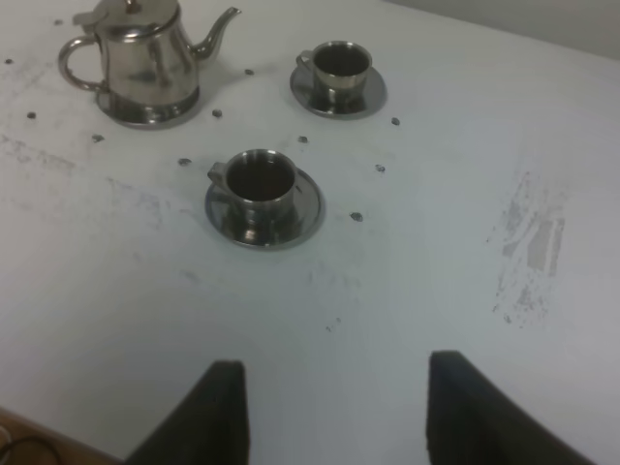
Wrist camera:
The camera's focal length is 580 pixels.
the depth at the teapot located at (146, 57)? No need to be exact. 49 cm from the camera.
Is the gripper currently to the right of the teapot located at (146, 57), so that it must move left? yep
